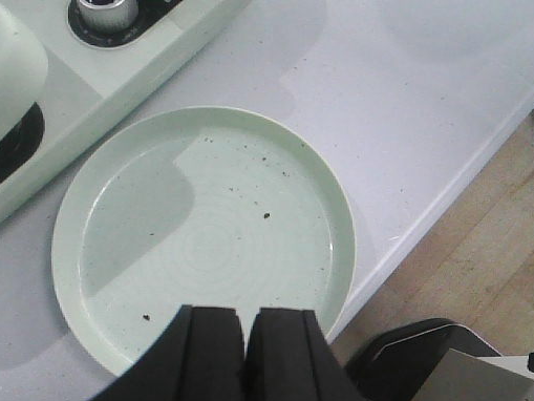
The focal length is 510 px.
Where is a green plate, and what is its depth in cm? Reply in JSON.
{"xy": [204, 207], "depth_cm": 33.5}
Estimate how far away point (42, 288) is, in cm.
32.2
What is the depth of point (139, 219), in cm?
33.2
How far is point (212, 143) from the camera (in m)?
0.348
